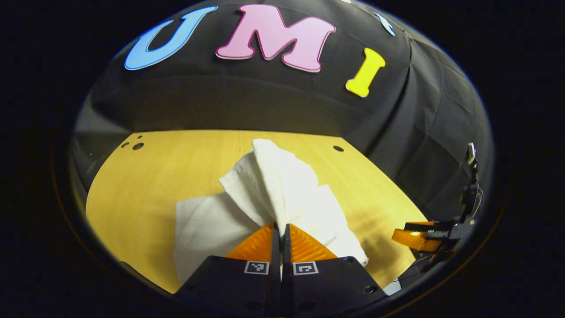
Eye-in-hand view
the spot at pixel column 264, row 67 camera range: 35 cm.
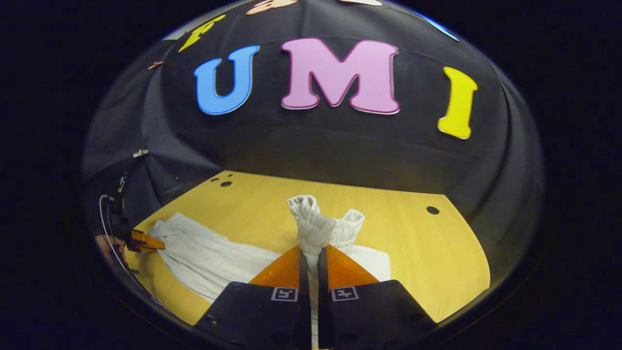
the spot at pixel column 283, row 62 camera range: 37 cm.
